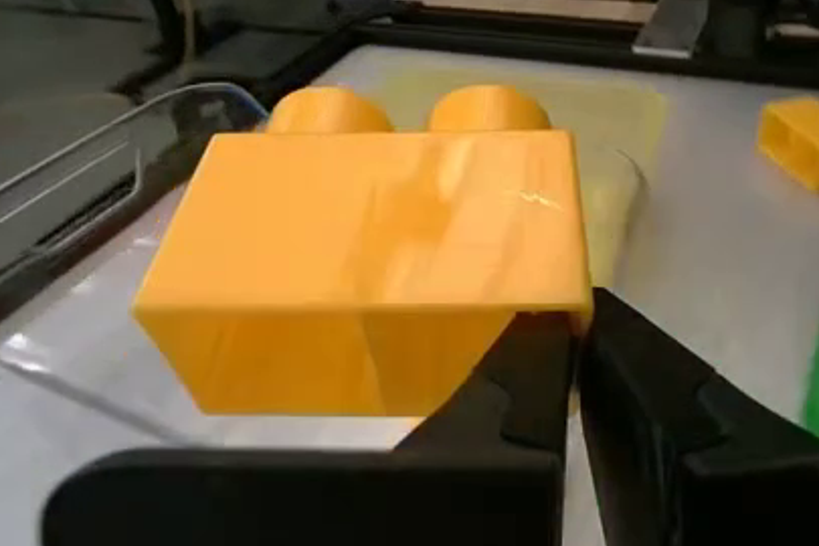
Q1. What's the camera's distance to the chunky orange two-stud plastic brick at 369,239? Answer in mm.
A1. 98 mm

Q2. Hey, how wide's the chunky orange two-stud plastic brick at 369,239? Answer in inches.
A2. 2.6 in

